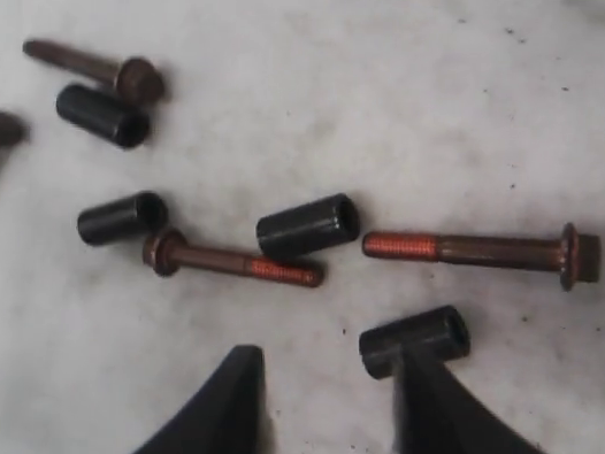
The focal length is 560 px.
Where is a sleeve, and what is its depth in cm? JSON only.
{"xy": [414, 336], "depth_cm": 19.1}
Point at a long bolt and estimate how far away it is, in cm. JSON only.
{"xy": [483, 252], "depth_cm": 18.2}
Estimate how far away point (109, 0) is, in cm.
23.3
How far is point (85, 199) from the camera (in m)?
0.26
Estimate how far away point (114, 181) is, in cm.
24.8
